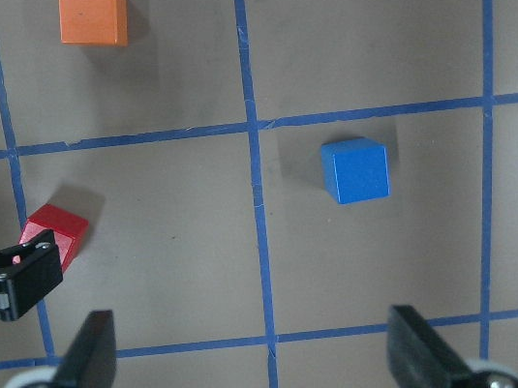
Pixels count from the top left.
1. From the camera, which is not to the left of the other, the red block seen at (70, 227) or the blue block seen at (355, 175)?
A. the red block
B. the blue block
B
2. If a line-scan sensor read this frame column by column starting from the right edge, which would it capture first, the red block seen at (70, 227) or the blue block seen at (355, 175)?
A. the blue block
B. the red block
A
